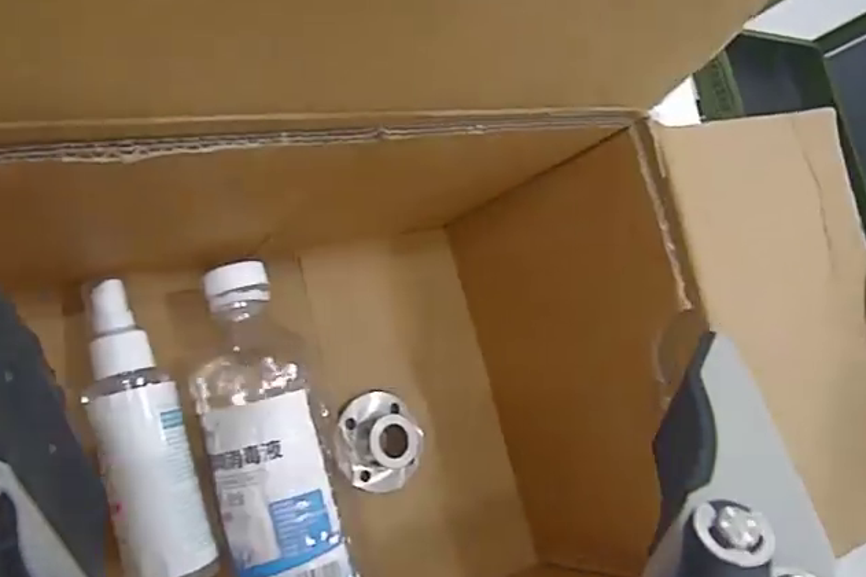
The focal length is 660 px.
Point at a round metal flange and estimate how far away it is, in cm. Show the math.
Location: (375, 429)
Edge pixels: (379, 390), (379, 492)
Size in pixels = 492 - 390 = 102 px
Real size ~ 5.5 cm
Depth = focal length * real size / size in pixels = 660 * 5.5 / 102 = 35.6 cm
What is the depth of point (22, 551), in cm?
7.5
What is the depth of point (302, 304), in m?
0.374
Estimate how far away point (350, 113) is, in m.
0.221
